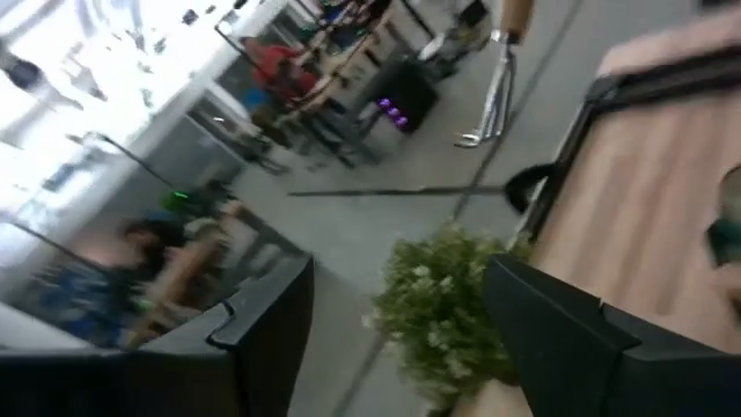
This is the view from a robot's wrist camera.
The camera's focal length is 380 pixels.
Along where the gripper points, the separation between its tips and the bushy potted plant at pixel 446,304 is 7.6 inches.
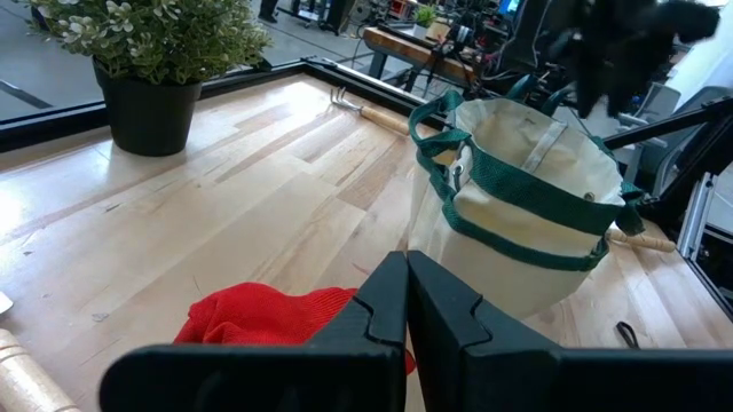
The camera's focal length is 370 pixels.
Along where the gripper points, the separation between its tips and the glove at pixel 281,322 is 2.4 inches.
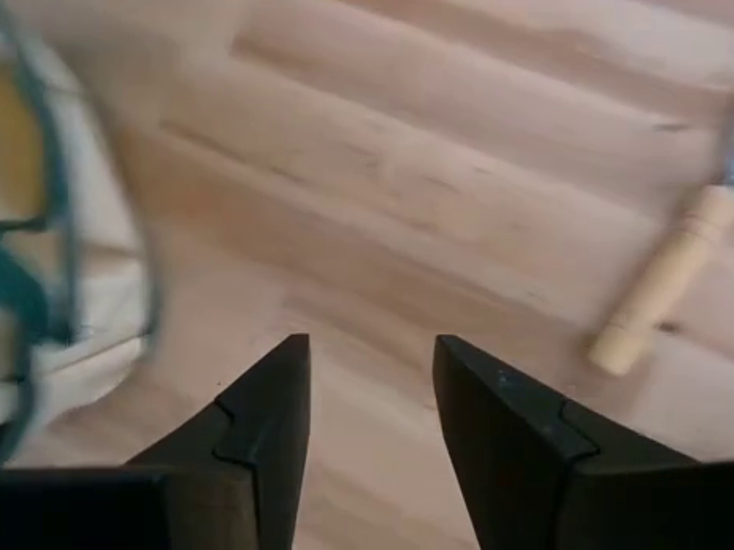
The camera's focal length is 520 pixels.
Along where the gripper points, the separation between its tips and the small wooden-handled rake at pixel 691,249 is 4.8 inches.
